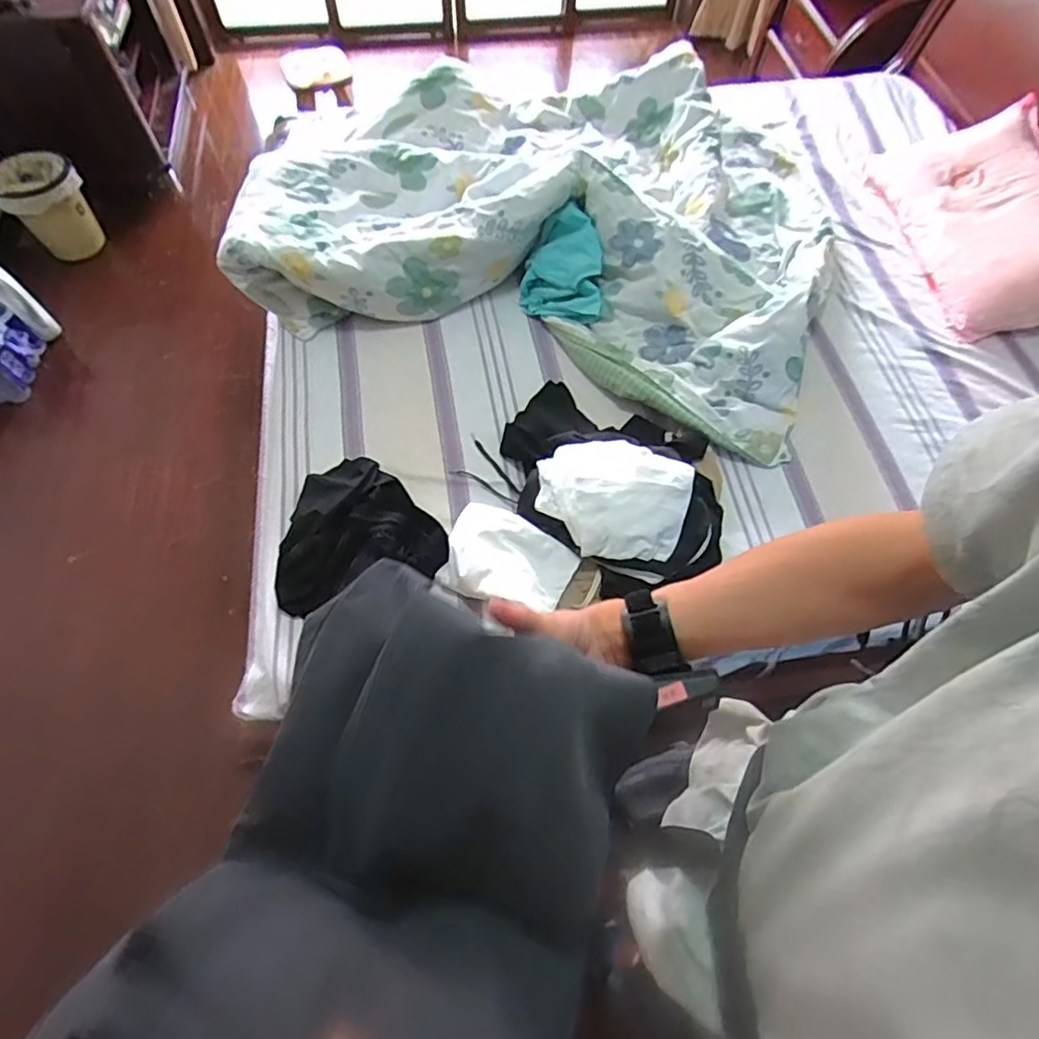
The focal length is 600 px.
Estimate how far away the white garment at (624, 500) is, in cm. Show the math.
Endpoints: (534, 500), (690, 500)
Real span ~ 28.6 cm
Span in pixels = 690 - 534 = 156 px
Distance = focal length * real span / span in pixels = 600 * 28.6 / 156 = 110.0 cm
